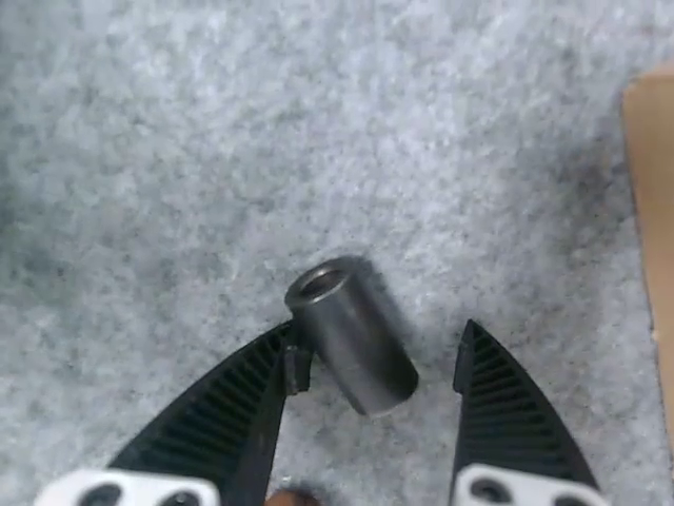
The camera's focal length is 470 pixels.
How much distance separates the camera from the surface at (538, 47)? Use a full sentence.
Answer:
The distance between the lens and the surface at (538, 47) is 10.2 centimetres.
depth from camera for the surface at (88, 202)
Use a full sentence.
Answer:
The distance from the camera to the surface at (88, 202) comes out to 10.3 centimetres.
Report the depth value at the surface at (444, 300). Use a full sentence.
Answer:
The range from the camera to the surface at (444, 300) is 12.0 centimetres.
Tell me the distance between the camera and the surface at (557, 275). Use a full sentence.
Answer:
The surface at (557, 275) is at a depth of 12.1 centimetres.
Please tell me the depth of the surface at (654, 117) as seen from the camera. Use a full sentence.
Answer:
The depth of the surface at (654, 117) is 9.8 centimetres.
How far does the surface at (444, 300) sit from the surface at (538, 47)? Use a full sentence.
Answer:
The surface at (444, 300) lies at a distance from the surface at (538, 47) of about 6.1 centimetres.
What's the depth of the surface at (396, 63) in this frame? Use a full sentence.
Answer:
The camera sees the surface at (396, 63) at a depth of 10.0 centimetres.
